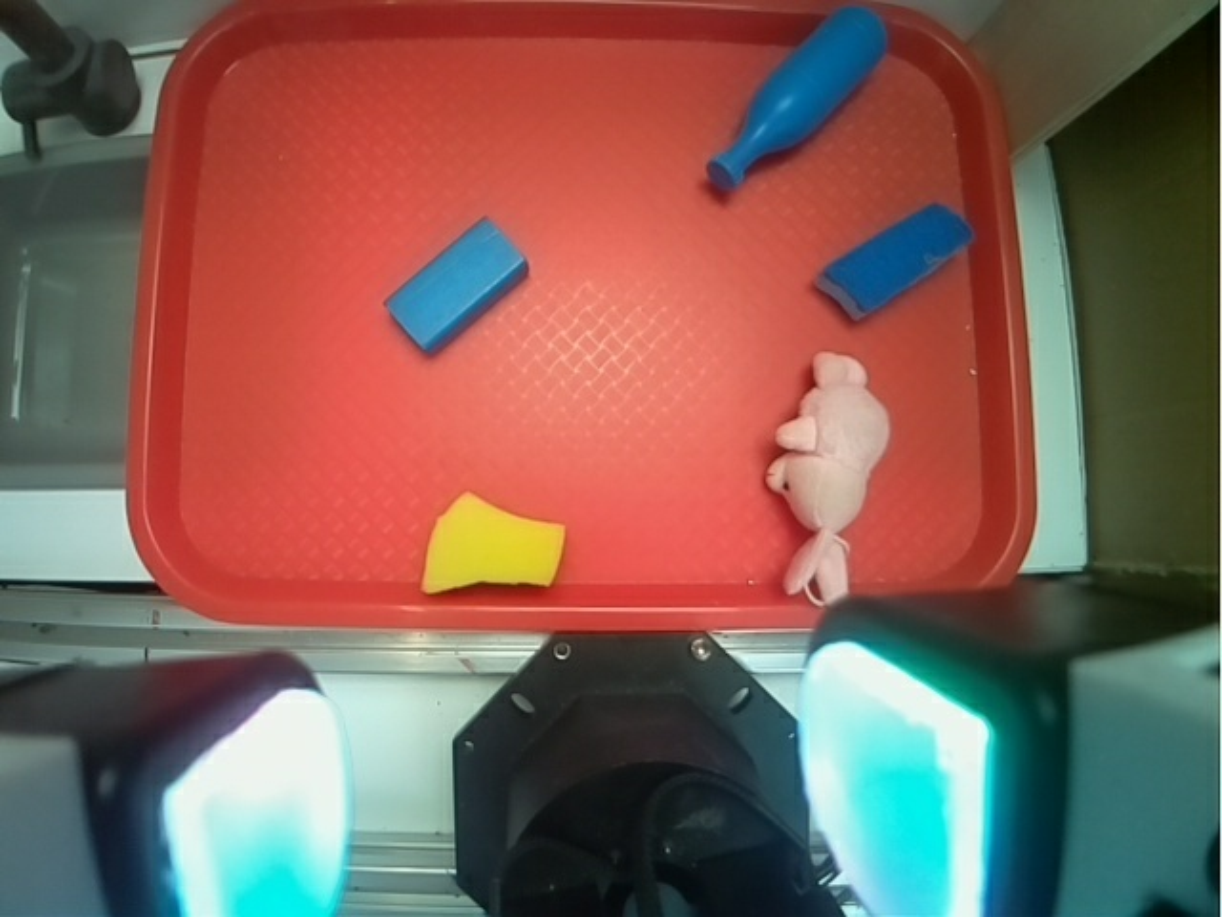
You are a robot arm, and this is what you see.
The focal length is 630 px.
How far should the jaws open to grab the blue block? In m, please. Leave out the unit. Answer: 0.033
camera to the tray distance pls
In m, please. Leave out the unit. Answer: 0.279
Please determine how far apart the pink plush at (831,461) and the blue block at (455,285) are. In m, please. Leave out the unit. Answer: 0.182
Need the blue block's length. In m, please. Leave out the unit. Answer: 0.063
